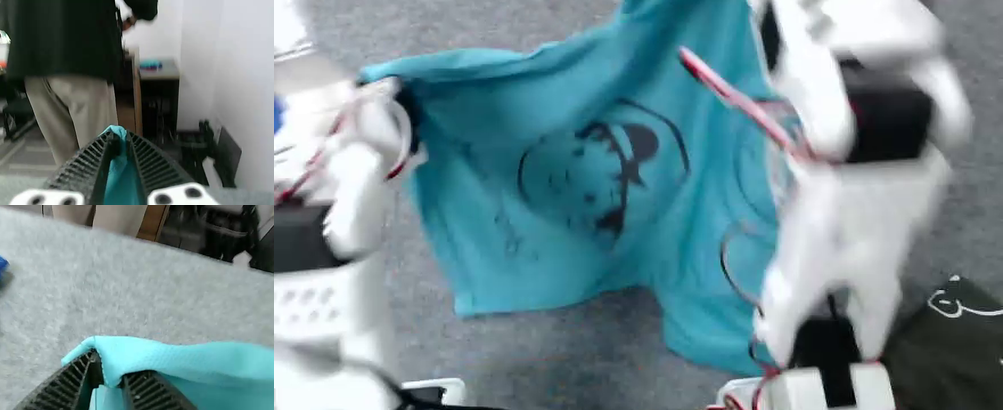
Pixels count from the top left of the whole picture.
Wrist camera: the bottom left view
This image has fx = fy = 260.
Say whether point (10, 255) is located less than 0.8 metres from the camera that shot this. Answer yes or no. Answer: yes
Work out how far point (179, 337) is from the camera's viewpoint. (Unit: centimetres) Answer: approximately 39.0 centimetres
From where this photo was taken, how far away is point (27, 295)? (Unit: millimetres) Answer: approximately 391 millimetres
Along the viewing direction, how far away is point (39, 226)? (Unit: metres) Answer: approximately 0.480 metres
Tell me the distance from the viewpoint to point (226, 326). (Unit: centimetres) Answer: approximately 40.8 centimetres
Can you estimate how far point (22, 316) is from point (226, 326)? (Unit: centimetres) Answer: approximately 30.7 centimetres
